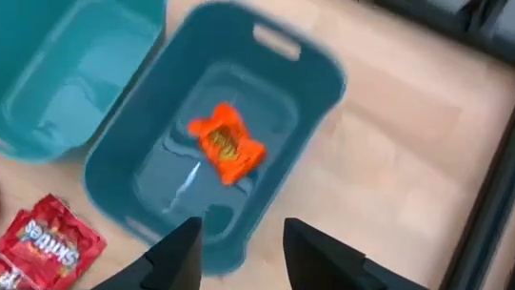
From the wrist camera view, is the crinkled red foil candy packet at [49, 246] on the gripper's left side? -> yes
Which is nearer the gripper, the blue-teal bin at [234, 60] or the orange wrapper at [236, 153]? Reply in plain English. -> closer: the orange wrapper
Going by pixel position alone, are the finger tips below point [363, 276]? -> No.
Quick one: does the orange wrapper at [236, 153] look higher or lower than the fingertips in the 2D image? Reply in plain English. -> The orange wrapper at [236, 153] is higher in the 2D image.
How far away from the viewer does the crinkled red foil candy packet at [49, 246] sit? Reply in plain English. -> About 28.6 centimetres from the camera.
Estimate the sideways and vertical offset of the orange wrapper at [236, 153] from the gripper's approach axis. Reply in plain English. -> Move 0.9 centimetres right and 2.9 centimetres down.
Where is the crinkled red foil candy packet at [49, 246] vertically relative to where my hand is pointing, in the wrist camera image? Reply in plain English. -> Around 10.8 centimetres down, I think.
